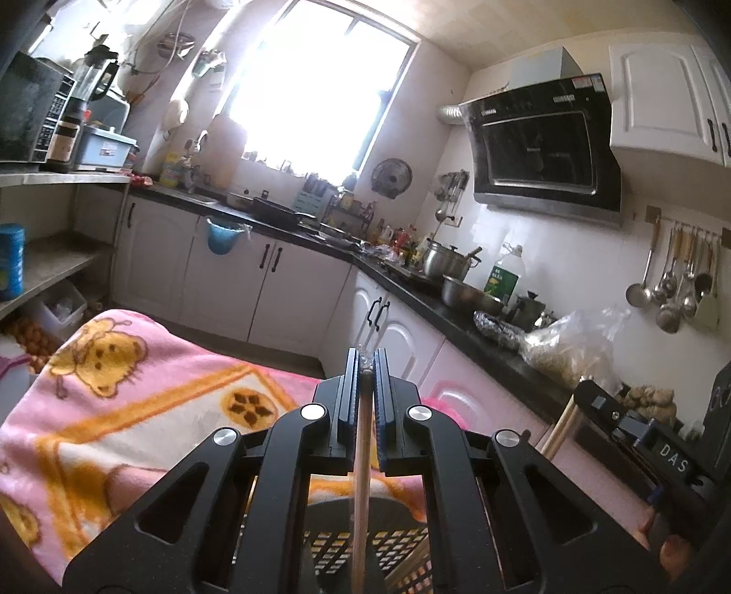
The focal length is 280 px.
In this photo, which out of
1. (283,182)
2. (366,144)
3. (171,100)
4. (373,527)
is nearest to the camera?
(373,527)

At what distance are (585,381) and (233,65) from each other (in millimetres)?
2248

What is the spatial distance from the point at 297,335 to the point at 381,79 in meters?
2.004

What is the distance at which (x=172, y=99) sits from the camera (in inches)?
41.49

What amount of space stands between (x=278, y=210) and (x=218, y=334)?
0.740 meters

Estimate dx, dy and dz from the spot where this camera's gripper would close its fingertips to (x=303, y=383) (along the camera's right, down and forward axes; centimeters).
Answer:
(-11.7, 14.2, 38.0)

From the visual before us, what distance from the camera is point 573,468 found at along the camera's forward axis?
0.323 m

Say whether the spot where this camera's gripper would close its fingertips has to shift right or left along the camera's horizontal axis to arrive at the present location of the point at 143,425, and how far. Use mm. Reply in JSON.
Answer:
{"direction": "left", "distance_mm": 279}

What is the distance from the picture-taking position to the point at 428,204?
1999 mm

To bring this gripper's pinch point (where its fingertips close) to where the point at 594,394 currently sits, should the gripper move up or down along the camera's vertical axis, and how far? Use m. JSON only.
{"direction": "down", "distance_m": 0.032}

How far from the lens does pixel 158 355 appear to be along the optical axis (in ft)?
1.225

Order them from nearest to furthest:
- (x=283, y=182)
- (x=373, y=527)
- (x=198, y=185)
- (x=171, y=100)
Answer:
(x=373, y=527) < (x=171, y=100) < (x=198, y=185) < (x=283, y=182)

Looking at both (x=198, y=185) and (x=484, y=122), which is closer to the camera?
(x=484, y=122)

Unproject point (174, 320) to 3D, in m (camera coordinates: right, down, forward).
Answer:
(-1.001, 0.157, 1.236)

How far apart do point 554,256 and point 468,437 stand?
1.262m

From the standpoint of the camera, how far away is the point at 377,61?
5.634 feet

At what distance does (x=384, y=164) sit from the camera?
1.879 metres

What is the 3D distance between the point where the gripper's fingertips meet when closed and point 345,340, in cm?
122.7

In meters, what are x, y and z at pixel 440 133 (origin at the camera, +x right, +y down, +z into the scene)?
(0.605, -1.270, 1.957)

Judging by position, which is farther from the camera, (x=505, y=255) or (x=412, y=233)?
(x=412, y=233)

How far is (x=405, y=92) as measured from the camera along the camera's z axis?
1.786 m

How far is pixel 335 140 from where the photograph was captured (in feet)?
6.010

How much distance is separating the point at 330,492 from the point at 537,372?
510 mm

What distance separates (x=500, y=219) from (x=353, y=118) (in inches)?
51.13

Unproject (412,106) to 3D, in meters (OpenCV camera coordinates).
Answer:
(0.373, -1.439, 1.833)

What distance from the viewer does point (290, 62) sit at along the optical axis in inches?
60.09

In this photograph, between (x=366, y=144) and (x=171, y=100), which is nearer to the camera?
(x=171, y=100)
